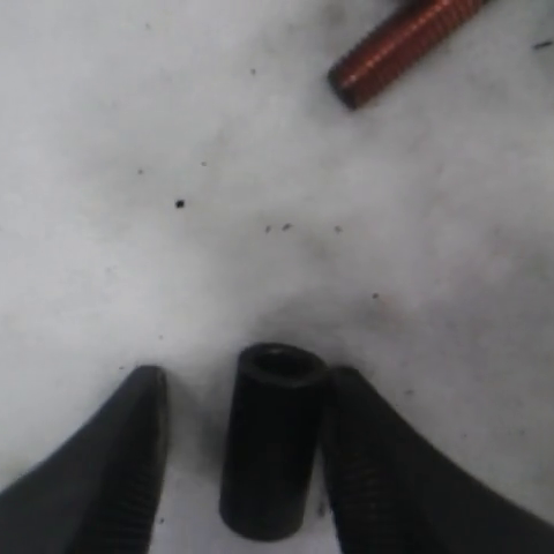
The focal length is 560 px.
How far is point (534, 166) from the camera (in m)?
0.11
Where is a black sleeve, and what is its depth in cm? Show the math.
Location: (271, 456)
Edge pixels: (226, 435), (315, 449)
Apparent size = √((315 − 226)² + (449 − 435)²) = 90 px
True size ≈ 1.7 cm
Depth = focal length × true size ÷ apparent size = 560 × 1.7 ÷ 90 = 10.6 cm
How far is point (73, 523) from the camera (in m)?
0.06
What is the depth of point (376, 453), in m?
0.08
